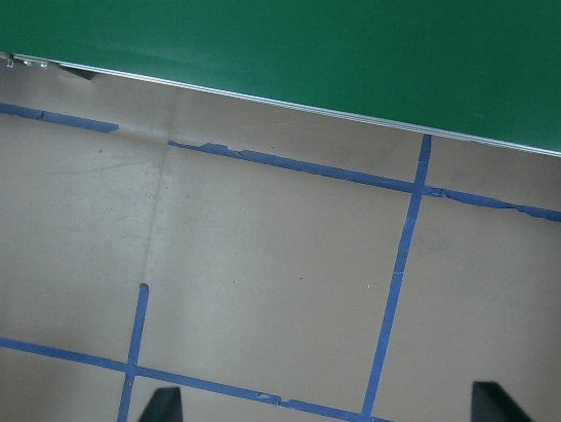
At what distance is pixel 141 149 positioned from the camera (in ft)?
1.573

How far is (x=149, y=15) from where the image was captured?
1.309ft

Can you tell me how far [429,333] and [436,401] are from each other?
0.235 ft

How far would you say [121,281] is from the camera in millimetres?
489

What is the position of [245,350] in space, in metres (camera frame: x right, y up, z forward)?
(-0.036, -0.143, 0.485)

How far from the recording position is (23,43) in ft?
1.335

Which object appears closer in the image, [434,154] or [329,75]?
[329,75]

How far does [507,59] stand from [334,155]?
6.63 inches

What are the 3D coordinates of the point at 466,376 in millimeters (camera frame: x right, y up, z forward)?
(186, -166, 471)

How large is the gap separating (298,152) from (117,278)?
225mm

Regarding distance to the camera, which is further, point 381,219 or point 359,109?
point 381,219

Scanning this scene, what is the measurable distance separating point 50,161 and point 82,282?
0.127m

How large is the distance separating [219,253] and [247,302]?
0.057 m

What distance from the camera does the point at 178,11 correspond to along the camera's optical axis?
1.303 feet

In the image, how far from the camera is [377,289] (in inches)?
18.59

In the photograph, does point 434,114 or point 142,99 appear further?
point 142,99

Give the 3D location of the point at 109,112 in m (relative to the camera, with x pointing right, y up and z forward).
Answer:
(-0.170, 0.098, 0.479)

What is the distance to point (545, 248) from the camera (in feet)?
1.506

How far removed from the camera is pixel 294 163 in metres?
0.470

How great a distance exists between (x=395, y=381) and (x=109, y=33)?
0.418m

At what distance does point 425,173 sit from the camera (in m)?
0.462
